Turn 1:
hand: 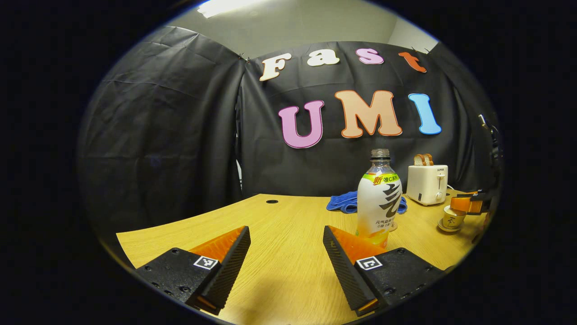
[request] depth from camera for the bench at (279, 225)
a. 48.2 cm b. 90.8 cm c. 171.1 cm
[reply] a.
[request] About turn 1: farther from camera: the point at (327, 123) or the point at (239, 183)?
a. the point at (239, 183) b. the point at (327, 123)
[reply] a.
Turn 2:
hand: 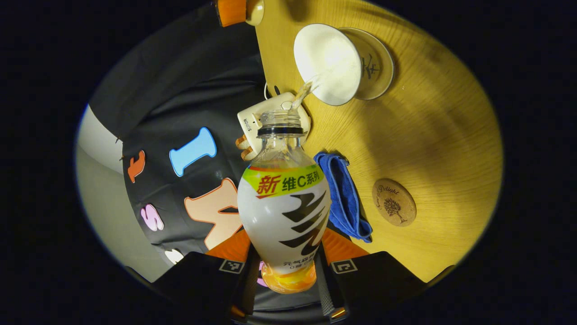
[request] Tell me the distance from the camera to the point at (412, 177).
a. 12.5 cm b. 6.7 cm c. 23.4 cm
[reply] a.
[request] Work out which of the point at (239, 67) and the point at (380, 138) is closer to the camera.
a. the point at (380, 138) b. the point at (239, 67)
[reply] a.
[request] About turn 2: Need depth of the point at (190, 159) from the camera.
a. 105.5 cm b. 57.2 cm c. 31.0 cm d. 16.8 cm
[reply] b.
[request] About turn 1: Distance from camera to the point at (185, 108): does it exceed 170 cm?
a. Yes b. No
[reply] b.
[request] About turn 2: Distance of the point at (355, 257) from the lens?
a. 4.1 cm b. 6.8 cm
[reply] b.
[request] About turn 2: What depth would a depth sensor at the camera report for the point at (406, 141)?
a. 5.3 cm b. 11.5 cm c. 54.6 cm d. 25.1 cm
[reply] b.
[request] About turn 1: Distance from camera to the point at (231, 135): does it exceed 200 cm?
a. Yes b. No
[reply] b.
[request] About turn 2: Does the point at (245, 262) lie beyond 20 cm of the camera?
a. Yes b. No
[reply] b.
